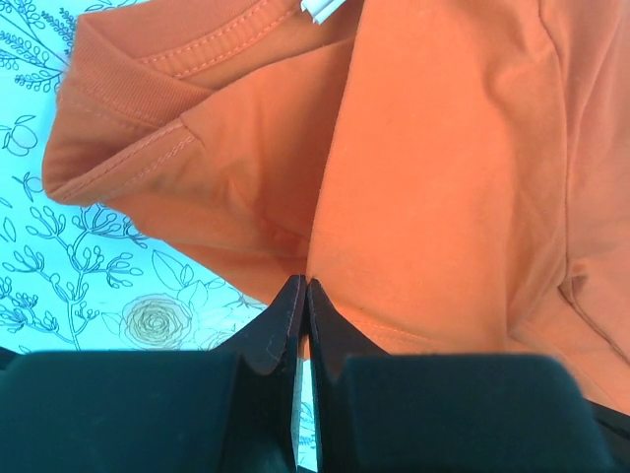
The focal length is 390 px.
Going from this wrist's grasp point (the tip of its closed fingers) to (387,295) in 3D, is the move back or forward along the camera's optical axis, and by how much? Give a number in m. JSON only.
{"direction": "forward", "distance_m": 0.030}

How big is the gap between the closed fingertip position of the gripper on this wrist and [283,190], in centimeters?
4.6

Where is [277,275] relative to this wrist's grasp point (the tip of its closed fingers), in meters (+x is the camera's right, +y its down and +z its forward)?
(-0.014, 0.000, 0.045)

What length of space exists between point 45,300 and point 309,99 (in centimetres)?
16.1

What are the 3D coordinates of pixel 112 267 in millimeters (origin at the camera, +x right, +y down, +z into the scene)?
(-96, 13, 189)

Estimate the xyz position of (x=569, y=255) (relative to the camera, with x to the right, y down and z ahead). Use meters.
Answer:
(0.159, 0.009, 0.232)

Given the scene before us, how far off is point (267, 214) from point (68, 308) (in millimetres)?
116

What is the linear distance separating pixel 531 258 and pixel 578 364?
0.13 metres

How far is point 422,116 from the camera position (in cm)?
17.0

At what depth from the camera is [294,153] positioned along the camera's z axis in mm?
167

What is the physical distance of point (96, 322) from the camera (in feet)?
0.66

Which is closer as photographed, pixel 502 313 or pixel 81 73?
pixel 81 73

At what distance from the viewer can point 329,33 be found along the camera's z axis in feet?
0.52

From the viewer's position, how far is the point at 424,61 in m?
0.16

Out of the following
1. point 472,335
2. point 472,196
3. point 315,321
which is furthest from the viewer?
point 472,335

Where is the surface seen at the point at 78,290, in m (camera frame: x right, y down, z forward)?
(-0.114, 0.025, 0.191)

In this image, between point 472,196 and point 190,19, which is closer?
point 190,19

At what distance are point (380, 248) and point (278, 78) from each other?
8.4cm

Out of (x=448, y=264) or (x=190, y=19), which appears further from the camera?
(x=448, y=264)

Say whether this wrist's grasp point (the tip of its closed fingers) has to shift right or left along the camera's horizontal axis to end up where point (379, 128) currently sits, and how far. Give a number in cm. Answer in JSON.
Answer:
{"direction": "right", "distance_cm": 3.2}

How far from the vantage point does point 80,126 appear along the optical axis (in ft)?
0.47

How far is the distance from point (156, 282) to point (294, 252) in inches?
2.94

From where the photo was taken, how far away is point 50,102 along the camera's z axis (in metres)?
0.15

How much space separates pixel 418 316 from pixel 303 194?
3.31 inches

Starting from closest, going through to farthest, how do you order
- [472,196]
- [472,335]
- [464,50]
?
[464,50] < [472,196] < [472,335]

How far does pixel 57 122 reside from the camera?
0.466ft

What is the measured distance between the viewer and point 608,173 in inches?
8.52
